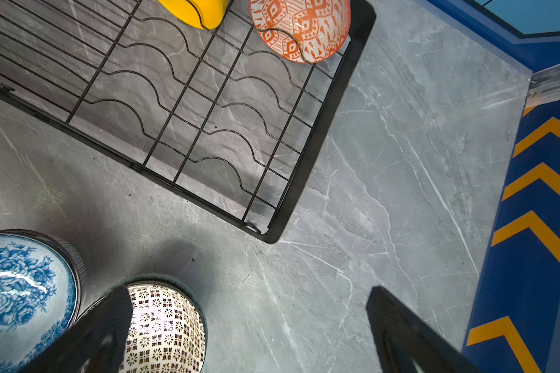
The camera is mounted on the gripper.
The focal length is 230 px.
- the blue-and-white bowl near x=4, y=278 lateral side vs the fingertips: Left.
- TCP approach offset of the blue-and-white bowl near x=4, y=278: 0.09 m.
